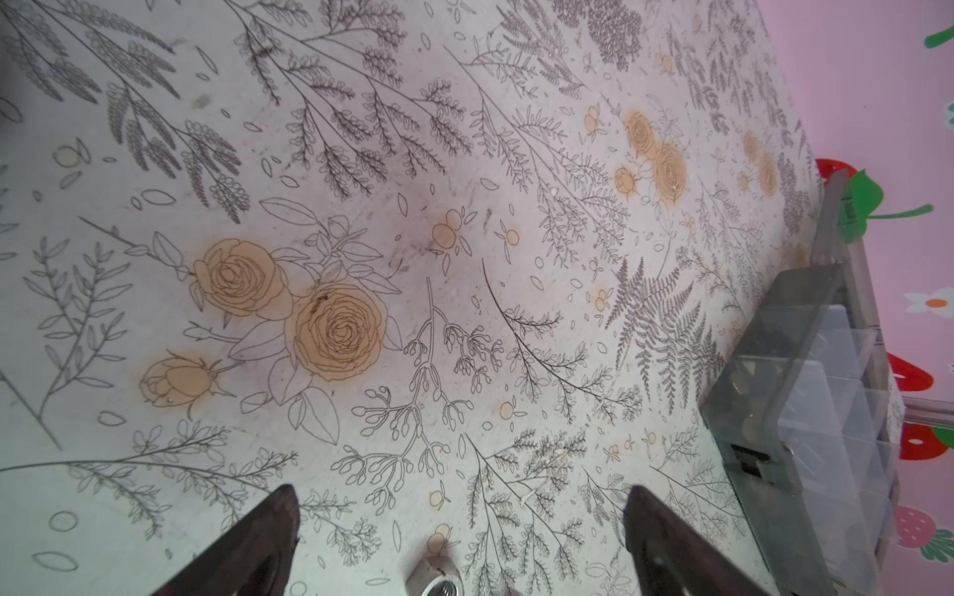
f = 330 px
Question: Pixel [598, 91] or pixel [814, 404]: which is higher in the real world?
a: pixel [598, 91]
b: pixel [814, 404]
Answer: b

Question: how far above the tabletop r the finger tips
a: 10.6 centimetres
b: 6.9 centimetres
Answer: b

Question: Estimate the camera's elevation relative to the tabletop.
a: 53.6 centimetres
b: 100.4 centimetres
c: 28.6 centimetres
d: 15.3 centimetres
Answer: d

